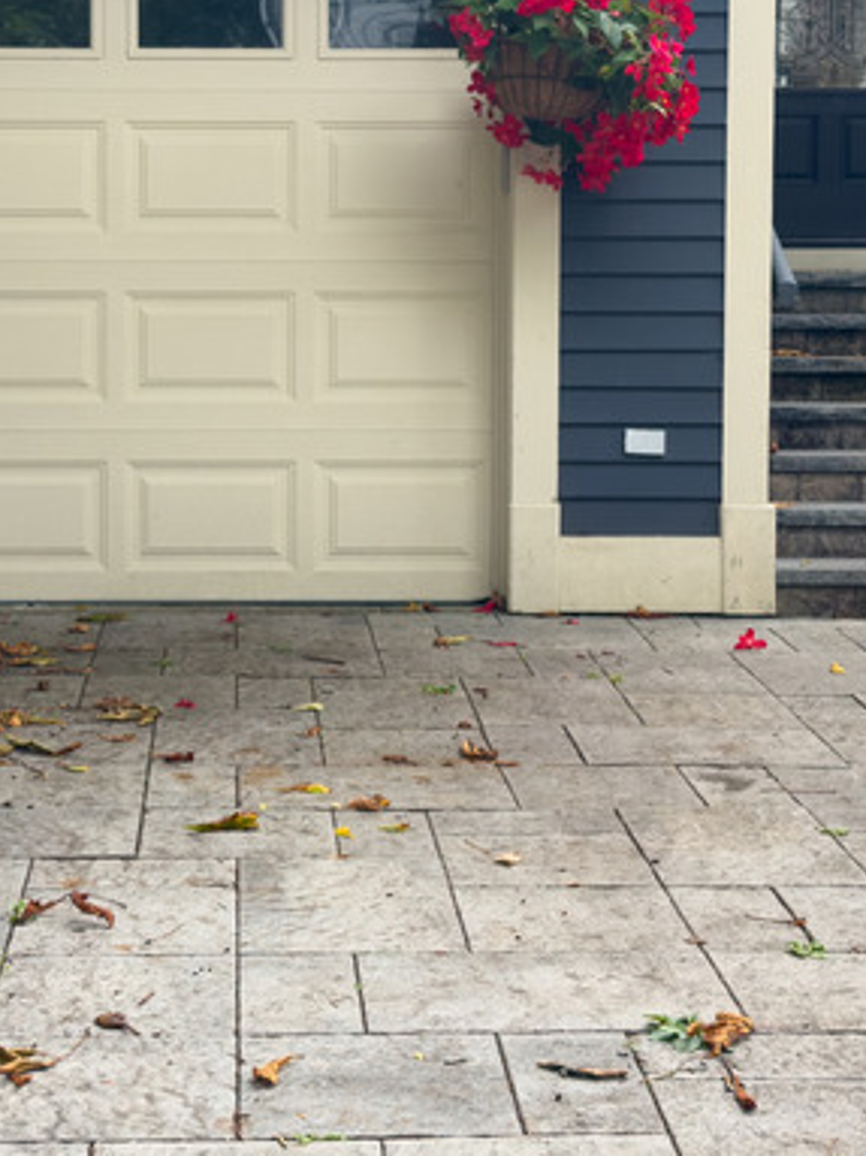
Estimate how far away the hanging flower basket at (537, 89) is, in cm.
717.6
